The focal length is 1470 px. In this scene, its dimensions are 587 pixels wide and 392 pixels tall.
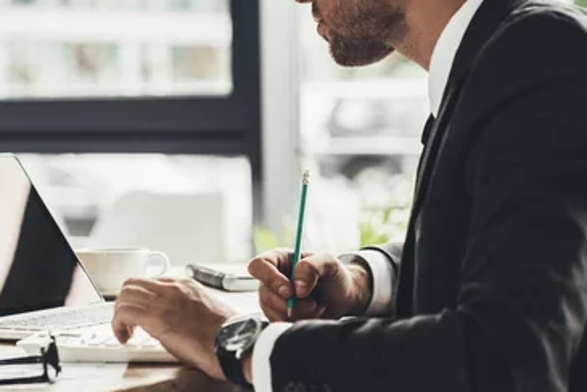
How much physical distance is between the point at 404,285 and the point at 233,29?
2.49 m

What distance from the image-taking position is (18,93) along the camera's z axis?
4.39 metres

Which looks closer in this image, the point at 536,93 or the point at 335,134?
the point at 536,93

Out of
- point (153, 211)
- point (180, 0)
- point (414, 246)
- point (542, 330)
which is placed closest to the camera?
point (542, 330)

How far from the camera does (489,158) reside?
1339 mm

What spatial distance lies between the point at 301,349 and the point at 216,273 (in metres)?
0.79

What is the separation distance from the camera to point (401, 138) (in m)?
3.76

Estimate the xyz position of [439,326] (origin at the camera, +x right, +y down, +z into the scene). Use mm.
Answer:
(129, 116, 1305)

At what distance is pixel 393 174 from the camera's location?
3770 millimetres

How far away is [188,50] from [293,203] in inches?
21.9

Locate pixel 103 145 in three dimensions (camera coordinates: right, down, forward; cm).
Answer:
(-55, -15, 421)

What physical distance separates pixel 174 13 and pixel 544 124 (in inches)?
114

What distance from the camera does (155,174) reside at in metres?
4.18

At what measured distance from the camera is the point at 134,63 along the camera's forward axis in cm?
419

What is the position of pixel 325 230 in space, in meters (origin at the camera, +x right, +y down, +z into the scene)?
(0.08, 0.08, 3.59)

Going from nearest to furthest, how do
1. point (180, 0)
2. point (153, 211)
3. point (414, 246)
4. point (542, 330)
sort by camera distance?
point (542, 330) → point (414, 246) → point (153, 211) → point (180, 0)

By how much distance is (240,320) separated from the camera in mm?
1493

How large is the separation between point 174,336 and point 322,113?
2369 millimetres

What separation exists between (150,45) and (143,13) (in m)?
0.09

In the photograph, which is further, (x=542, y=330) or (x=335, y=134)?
(x=335, y=134)

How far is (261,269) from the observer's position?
5.84ft

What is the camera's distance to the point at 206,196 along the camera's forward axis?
3.32 metres

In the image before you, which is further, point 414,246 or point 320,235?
point 320,235
